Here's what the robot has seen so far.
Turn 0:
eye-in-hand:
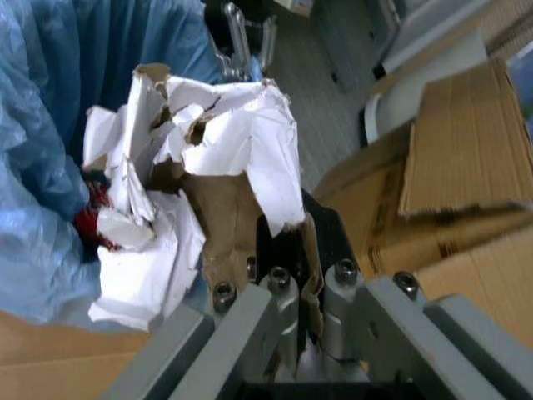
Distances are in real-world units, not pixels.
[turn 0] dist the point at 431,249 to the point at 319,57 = 88cm
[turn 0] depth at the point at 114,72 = 27cm
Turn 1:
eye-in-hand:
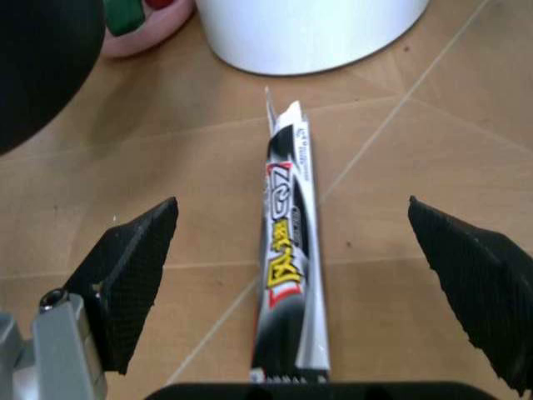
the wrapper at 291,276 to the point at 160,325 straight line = 12cm
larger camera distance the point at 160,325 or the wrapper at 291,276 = the point at 160,325
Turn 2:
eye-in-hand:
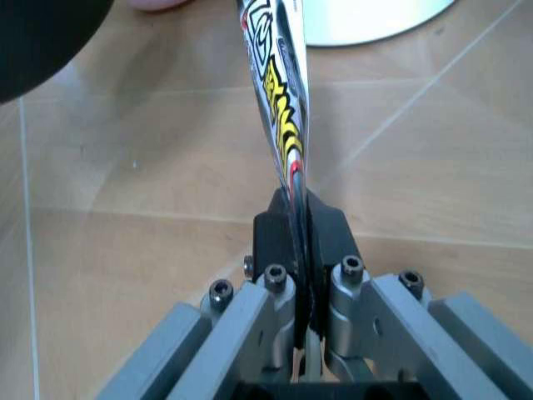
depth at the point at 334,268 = 9cm
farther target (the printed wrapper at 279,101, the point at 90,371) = the point at 90,371
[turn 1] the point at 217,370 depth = 19cm
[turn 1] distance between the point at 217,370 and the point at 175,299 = 6cm
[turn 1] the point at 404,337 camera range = 18cm
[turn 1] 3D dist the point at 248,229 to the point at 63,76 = 18cm
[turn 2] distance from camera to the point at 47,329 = 24cm
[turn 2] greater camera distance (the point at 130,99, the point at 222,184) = the point at 130,99
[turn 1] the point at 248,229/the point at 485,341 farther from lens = the point at 248,229
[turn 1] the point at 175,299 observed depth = 23cm
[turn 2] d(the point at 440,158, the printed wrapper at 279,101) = 17cm
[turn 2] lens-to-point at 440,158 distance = 23cm
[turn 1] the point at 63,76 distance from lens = 22cm
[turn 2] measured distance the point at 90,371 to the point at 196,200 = 13cm
